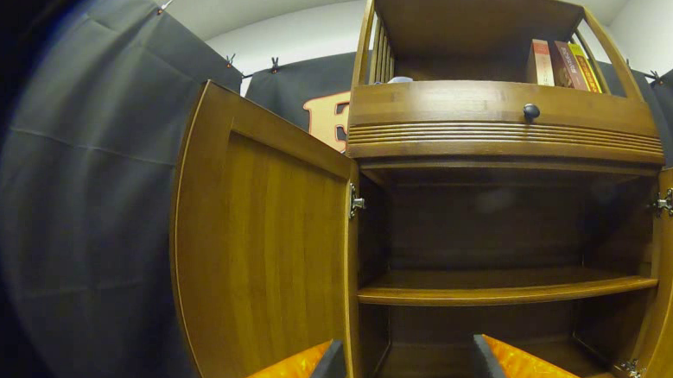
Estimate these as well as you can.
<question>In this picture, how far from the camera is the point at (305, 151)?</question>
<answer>approximately 12.1 in</answer>
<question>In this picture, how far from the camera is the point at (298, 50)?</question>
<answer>approximately 74.2 in</answer>
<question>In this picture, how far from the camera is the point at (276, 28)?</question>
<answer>approximately 82.9 in</answer>
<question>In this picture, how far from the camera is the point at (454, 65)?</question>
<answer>approximately 31.2 in</answer>
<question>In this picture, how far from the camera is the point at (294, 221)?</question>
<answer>approximately 11.3 in</answer>
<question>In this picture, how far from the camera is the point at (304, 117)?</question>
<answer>approximately 44.3 in</answer>
